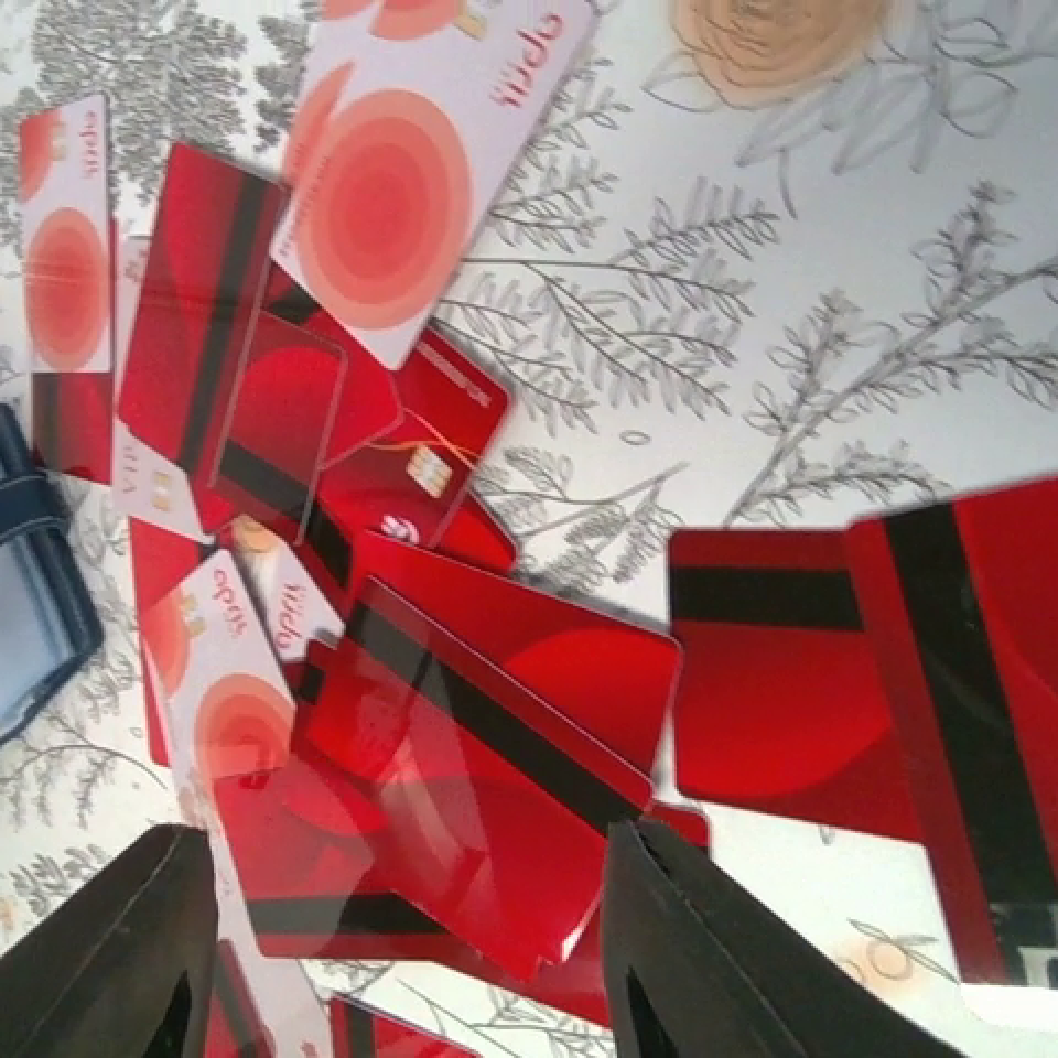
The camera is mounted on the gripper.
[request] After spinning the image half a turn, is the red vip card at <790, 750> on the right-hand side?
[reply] no
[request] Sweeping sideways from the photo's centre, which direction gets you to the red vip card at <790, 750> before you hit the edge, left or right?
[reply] right
